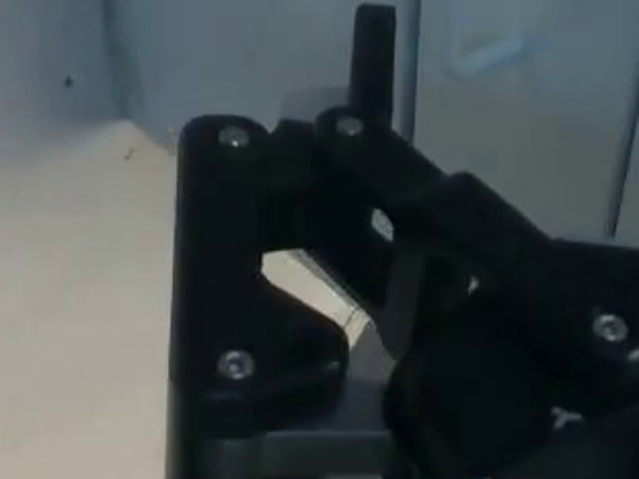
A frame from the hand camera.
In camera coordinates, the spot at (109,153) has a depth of 54cm.
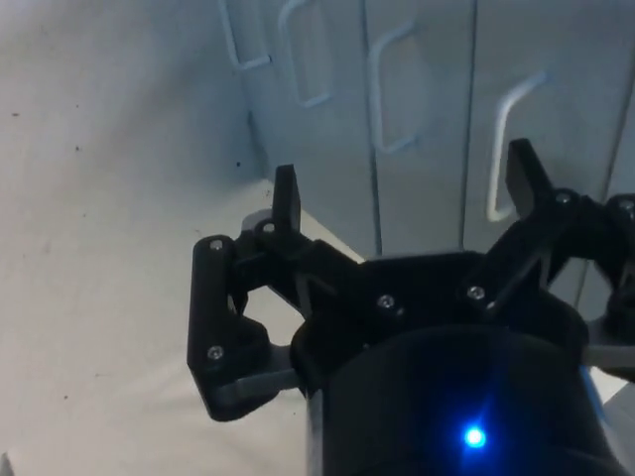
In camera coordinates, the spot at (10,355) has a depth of 51cm.
